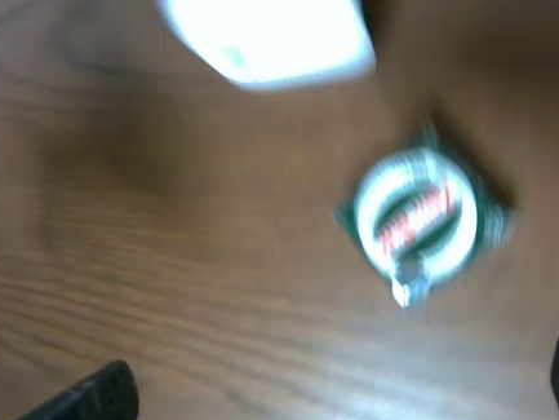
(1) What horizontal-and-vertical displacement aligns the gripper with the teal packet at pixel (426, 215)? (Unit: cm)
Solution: right 4.3cm, up 0.0cm
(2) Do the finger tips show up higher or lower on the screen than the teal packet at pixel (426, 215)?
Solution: lower
